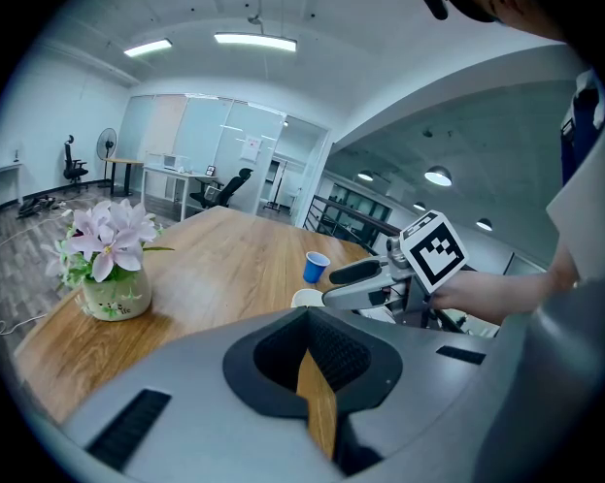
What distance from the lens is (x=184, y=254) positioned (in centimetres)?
34.6

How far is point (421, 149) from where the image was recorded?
237.2 cm

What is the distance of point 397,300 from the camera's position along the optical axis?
0.18 m

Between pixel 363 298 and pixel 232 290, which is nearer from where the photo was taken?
pixel 363 298

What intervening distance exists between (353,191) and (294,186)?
205.4 centimetres

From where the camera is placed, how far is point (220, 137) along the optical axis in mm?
2356

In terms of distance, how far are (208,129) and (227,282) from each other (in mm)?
3529

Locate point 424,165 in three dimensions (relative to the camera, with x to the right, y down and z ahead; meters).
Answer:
(3.137, -1.942, 2.836)

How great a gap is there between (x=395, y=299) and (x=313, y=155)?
3.71 metres

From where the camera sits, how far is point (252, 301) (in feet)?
1.00

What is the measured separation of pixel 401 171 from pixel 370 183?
110.9 centimetres

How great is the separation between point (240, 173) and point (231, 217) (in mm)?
1662

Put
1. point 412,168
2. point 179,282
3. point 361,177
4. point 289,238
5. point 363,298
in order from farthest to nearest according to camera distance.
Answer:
point 361,177 → point 412,168 → point 289,238 → point 179,282 → point 363,298

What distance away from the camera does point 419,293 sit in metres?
0.14

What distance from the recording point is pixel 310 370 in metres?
0.21

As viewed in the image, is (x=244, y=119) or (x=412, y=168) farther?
(x=412, y=168)

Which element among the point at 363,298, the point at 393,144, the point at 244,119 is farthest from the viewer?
the point at 393,144

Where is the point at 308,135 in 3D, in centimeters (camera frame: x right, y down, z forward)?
(13.9, -259.8, 310.1)

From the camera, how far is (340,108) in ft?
7.73

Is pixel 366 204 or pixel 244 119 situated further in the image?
pixel 366 204

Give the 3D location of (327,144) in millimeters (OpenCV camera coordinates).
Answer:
(521, -2003, 2679)

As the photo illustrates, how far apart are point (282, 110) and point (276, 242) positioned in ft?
10.32

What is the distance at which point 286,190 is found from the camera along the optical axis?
197.12 inches
